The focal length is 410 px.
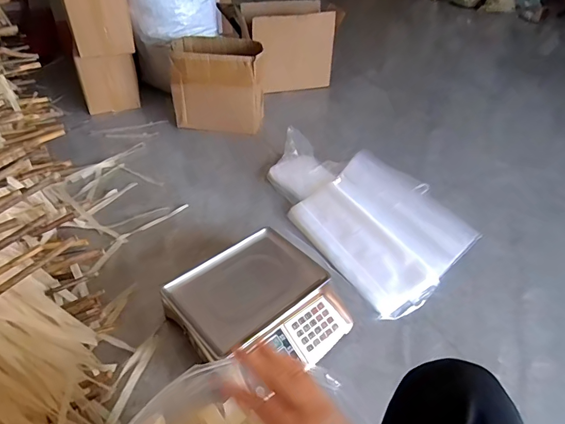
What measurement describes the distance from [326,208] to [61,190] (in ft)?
2.679

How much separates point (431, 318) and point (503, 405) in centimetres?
58.6

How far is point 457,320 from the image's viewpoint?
1.018 meters

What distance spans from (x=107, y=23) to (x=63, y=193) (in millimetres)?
770

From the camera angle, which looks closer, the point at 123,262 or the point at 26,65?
the point at 123,262

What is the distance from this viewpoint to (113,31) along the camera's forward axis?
5.325 feet

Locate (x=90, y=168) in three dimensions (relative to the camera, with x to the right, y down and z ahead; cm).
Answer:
(-68.8, -15.6, 146.4)

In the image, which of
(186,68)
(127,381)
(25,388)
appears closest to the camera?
(25,388)

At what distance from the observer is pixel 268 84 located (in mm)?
2092

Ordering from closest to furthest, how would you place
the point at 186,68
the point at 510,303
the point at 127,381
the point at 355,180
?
1. the point at 127,381
2. the point at 510,303
3. the point at 355,180
4. the point at 186,68

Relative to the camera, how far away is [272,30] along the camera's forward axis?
1.938m

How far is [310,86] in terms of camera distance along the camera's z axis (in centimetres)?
211.2

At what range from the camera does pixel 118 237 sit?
1197mm

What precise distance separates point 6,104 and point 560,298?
1664mm

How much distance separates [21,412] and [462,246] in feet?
3.488

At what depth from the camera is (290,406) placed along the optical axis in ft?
1.018

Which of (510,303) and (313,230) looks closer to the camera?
(510,303)

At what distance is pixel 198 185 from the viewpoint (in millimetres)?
1555

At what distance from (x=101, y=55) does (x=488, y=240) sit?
158.8 centimetres

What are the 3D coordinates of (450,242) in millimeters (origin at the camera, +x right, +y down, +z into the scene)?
(474, 86, 1139)

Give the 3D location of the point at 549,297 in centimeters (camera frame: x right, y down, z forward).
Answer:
(69.3, 22.1, 104.9)

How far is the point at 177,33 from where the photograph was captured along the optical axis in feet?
5.966
